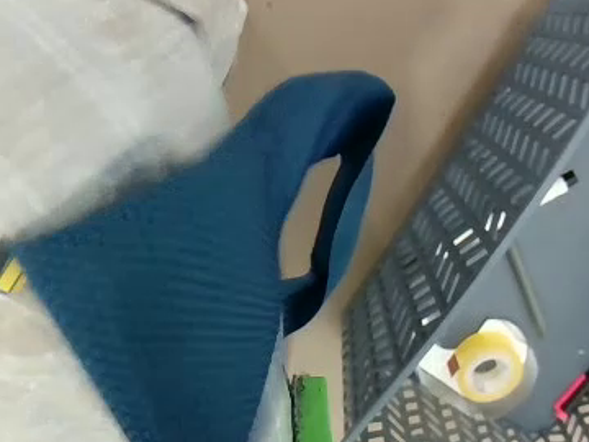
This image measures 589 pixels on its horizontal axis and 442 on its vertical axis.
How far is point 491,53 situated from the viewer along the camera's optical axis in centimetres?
33.8

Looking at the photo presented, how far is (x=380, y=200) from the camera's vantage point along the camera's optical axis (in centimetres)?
37.0

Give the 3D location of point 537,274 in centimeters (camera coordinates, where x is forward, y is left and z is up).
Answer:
(39.5, -17.3, -3.4)

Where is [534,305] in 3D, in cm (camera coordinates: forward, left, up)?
(39.6, -17.2, -5.6)

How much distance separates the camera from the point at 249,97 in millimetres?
342

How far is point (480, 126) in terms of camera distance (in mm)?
329

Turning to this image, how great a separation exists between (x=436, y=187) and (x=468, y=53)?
84 mm

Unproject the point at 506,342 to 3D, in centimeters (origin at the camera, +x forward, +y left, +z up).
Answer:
(38.0, -14.6, -8.0)

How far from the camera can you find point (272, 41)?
0.331 m

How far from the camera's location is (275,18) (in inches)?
12.84

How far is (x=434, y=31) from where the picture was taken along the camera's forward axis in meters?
0.333

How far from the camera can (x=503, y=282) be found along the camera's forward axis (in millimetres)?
392

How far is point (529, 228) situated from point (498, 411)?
14.1 centimetres

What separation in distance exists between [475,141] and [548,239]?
11.2 cm

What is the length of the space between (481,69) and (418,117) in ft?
0.164

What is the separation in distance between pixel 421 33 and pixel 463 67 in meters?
0.033

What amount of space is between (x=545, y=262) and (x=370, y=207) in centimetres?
13.6

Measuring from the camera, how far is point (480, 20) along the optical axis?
0.330 meters
